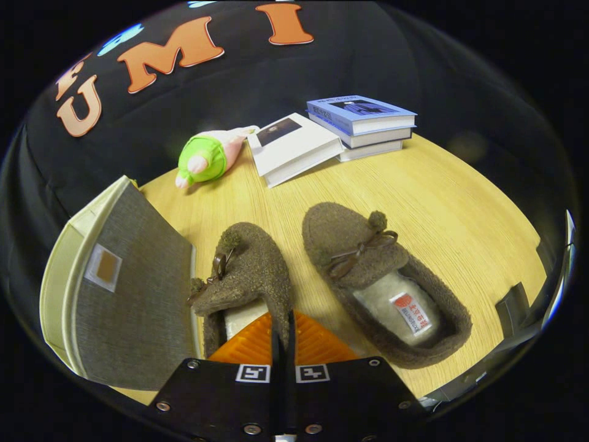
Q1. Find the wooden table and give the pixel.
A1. (438, 202)

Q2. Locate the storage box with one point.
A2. (132, 294)

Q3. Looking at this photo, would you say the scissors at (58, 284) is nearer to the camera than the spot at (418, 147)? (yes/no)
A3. no scissors in view

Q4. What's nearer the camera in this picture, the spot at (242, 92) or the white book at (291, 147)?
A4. white book at (291, 147)

